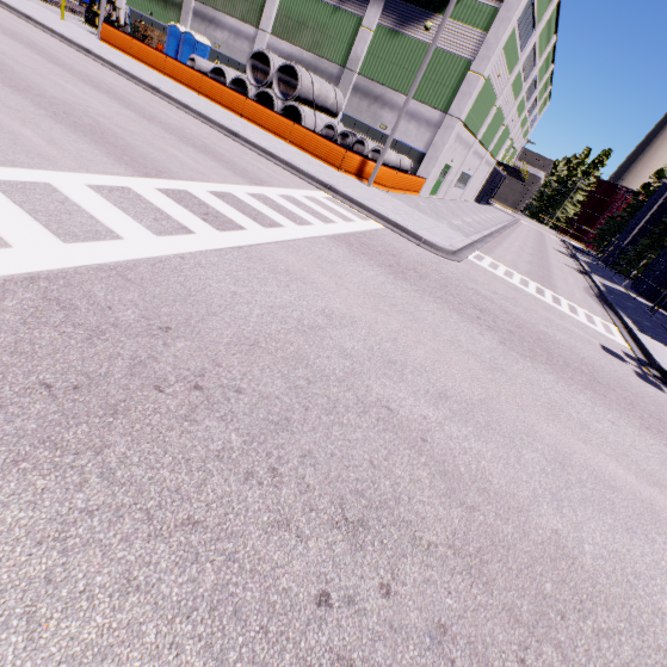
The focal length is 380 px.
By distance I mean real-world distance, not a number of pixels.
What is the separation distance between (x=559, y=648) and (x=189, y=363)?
4067mm

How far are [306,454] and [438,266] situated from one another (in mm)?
9761

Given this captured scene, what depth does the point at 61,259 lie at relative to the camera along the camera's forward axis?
178 inches

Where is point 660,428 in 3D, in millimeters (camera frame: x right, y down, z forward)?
(6948, 2020, 8283)

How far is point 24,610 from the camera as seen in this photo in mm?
2012

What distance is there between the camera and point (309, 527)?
307 centimetres

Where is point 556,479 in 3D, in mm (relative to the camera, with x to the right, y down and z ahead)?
(2914, 1898, 5089)

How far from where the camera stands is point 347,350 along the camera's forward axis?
5.56 m

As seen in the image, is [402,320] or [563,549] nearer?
[563,549]

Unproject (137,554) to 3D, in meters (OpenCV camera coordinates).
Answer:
(-1.24, 1.39, 2.43)

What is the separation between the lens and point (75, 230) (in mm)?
5145

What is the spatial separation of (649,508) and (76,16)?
5164 centimetres

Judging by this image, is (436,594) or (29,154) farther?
(29,154)

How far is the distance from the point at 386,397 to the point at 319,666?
2.97 m

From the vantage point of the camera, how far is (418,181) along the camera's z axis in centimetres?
2420

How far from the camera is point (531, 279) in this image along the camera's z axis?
1744 centimetres

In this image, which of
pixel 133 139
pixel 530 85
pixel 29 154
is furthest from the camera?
pixel 530 85

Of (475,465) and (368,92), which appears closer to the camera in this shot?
(475,465)

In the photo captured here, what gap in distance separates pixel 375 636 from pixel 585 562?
2740mm

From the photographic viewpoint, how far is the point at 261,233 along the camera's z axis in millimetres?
8045

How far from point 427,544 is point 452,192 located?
36.8 m

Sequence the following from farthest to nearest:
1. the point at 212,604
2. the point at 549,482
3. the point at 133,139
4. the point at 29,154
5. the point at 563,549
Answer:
1. the point at 133,139
2. the point at 29,154
3. the point at 549,482
4. the point at 563,549
5. the point at 212,604

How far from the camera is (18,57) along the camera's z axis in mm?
12029
